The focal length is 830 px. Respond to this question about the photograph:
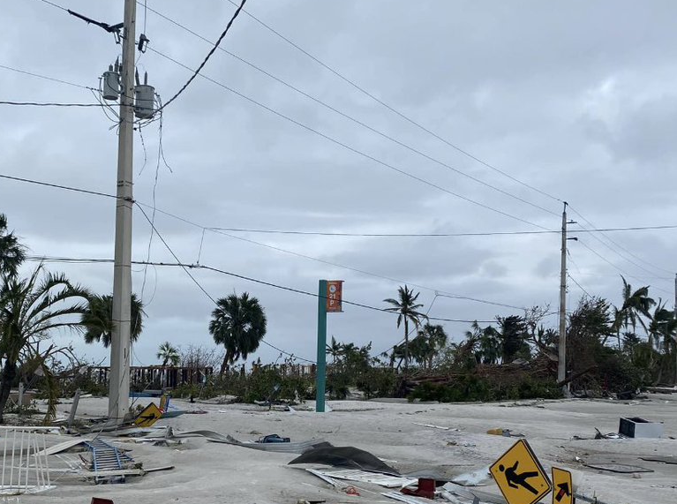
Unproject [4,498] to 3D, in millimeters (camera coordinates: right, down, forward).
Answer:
(-4042, 2985, 9635)

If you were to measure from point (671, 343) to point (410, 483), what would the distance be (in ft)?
226

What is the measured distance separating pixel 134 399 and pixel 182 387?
12.8m

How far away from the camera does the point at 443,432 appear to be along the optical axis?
2086cm

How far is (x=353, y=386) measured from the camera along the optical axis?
40434mm

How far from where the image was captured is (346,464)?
1397cm

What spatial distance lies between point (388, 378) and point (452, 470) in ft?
83.9

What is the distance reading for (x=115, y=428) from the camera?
61.7 ft

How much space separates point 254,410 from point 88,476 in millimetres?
15101

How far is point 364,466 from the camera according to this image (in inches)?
548

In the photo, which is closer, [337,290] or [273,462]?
[273,462]

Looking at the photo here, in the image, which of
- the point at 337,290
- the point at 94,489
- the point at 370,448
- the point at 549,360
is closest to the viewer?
the point at 94,489

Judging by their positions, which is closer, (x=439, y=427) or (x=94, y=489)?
(x=94, y=489)

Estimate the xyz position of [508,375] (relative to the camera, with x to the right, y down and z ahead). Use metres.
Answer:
(8.66, 6.35, 43.00)

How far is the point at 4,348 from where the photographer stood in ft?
62.0

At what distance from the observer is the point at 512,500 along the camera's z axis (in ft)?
31.4

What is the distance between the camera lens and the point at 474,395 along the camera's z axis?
38663mm

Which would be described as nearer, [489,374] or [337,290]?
[337,290]

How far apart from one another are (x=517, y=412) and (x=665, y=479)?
13481 mm

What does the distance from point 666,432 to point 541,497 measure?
697 inches

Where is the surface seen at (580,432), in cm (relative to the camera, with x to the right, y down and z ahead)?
(681, 511, 2385)

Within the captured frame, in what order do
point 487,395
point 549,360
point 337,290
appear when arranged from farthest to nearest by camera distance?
point 549,360, point 487,395, point 337,290

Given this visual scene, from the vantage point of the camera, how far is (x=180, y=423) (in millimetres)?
20568
